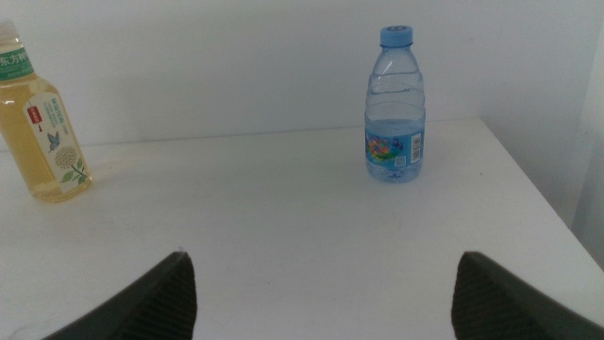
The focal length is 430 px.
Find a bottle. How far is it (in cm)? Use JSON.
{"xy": [394, 111], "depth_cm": 45.1}
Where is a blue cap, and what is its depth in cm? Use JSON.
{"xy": [394, 34], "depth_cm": 42.7}
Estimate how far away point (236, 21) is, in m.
0.569
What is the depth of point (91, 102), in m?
0.635
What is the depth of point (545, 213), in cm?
41.3
